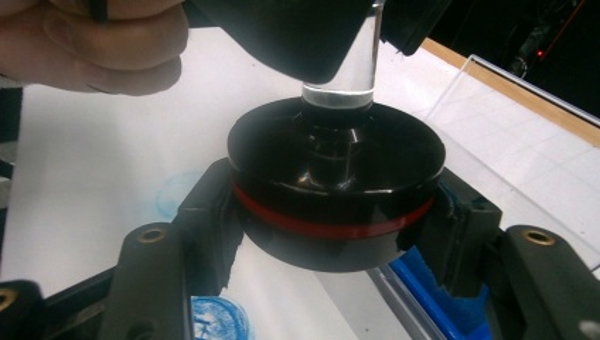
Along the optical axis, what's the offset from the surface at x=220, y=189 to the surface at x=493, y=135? The additional distance from the camera to the surface at x=493, y=135, beyond the surface at x=220, y=189, is 154 millimetres.
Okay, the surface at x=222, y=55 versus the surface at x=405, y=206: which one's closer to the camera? Between the surface at x=222, y=55 and the surface at x=405, y=206, the one more in the foreground is the surface at x=405, y=206.
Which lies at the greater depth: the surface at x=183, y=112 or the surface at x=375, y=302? Between the surface at x=375, y=302 and the surface at x=183, y=112, the one that lies farther from the camera is the surface at x=183, y=112.
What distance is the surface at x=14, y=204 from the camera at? The image puts the surface at x=14, y=204 at a depth of 195 millimetres.
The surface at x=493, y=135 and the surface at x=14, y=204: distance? Taking depth into account, the surface at x=493, y=135 and the surface at x=14, y=204 are 338 millimetres apart.
